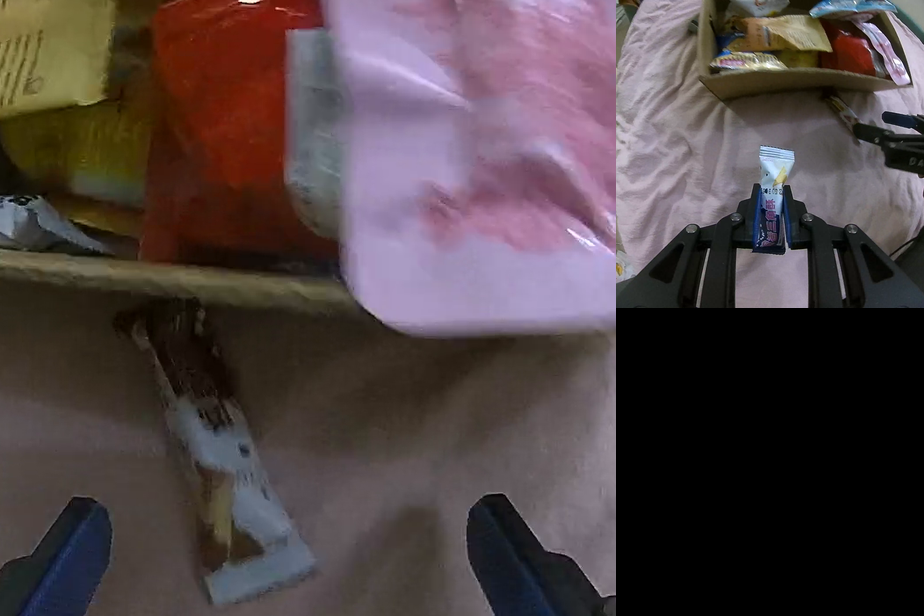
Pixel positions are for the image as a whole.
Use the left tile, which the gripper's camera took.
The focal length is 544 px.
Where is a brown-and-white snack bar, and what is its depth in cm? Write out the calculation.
Position in the image: (224, 460)
Edges: (140, 306), (267, 593)
Apparent size = sqrt((267 - 140)**2 + (593 - 306)**2) = 314 px
Physical size ~ 9.1 cm
Depth = focal length * physical size / apparent size = 544 * 9.1 / 314 = 15.8 cm
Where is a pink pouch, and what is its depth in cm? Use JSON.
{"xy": [505, 84], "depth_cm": 7.6}
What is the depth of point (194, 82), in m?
0.11
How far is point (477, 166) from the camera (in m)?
0.08
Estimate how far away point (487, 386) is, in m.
0.15
